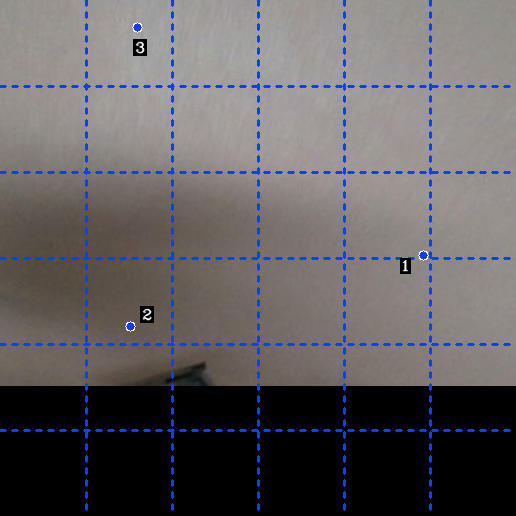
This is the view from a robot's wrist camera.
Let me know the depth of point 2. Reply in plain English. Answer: Approximately 190 mm.
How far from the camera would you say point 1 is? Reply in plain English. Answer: It's about 198 mm away.
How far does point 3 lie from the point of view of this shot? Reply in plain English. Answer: Roughly 186 mm from the viewpoint.
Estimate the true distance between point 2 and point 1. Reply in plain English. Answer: 84 mm
